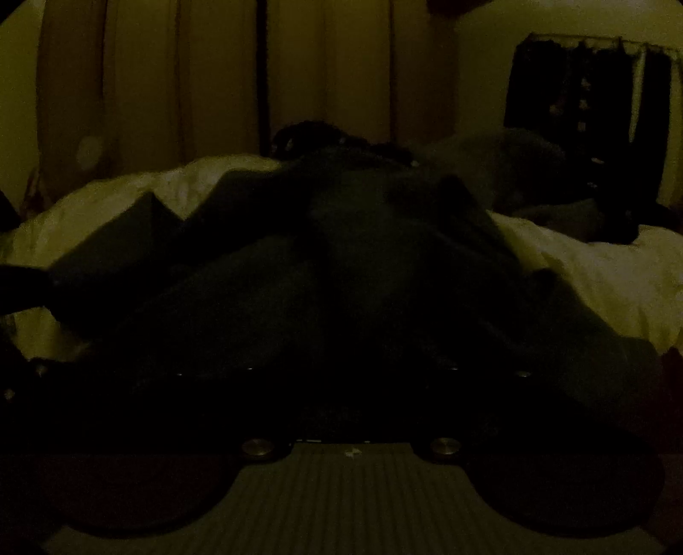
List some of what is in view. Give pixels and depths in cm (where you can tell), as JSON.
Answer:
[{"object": "garment", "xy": [342, 278]}, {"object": "bed", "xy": [598, 273], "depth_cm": 29.3}]

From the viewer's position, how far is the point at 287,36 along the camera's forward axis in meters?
1.185

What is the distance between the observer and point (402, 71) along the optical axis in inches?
61.73

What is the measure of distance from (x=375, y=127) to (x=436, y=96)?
101.2 centimetres

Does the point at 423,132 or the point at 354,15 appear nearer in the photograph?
the point at 354,15

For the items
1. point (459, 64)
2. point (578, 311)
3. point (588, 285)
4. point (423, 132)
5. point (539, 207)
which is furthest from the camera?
point (459, 64)

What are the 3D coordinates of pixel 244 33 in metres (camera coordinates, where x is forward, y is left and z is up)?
(1.101, 0.482, 1.136)

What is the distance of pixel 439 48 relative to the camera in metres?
2.119

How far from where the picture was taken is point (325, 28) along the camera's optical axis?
49.40 inches

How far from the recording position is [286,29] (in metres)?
1.168

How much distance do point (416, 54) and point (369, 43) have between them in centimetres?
35.3

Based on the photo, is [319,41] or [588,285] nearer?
[588,285]

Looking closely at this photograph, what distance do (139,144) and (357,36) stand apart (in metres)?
1.218

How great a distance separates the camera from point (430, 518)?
0.166ft

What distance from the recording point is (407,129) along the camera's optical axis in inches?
69.33

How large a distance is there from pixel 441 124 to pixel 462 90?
0.446m

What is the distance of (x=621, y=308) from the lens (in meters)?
0.259

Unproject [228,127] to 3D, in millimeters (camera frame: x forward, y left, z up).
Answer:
(1280, 552, 693)
